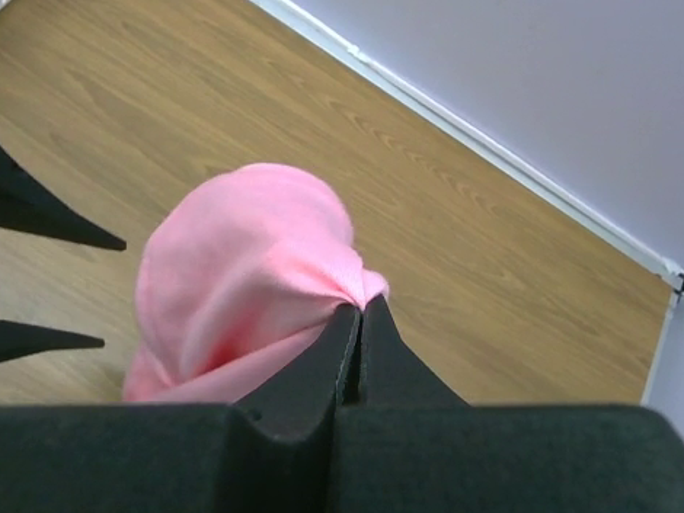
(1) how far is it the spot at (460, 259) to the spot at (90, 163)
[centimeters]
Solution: Straight-line distance, the spot at (460, 259) to the spot at (90, 163): 40.9 centimetres.
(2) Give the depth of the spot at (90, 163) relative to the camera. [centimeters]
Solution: As far as I can tell, the spot at (90, 163) is 60.0 centimetres from the camera.
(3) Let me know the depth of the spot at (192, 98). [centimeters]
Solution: The spot at (192, 98) has a depth from the camera of 66.0 centimetres.
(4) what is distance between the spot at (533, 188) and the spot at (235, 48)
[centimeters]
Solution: The distance separating the spot at (533, 188) and the spot at (235, 48) is roughly 41.6 centimetres.
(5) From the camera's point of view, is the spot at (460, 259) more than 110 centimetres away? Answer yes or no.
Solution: no
